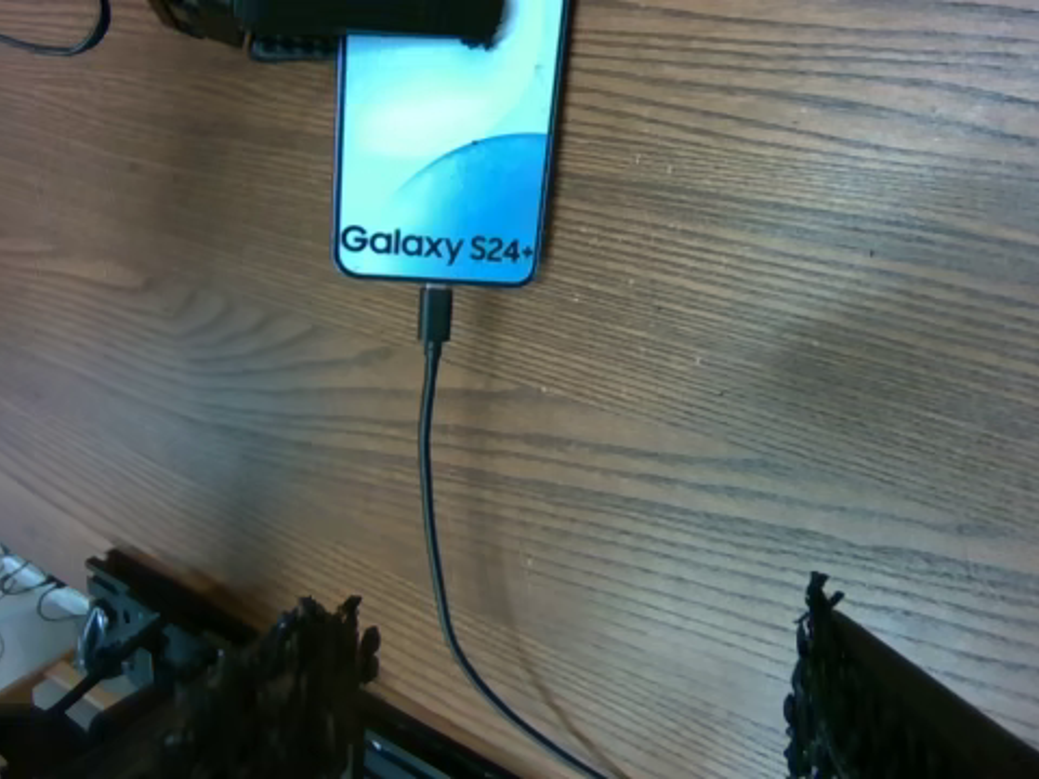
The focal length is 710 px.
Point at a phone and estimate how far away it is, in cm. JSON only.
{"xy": [446, 104], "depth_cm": 26.4}
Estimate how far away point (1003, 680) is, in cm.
23.8
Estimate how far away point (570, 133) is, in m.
0.266
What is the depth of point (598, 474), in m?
0.294
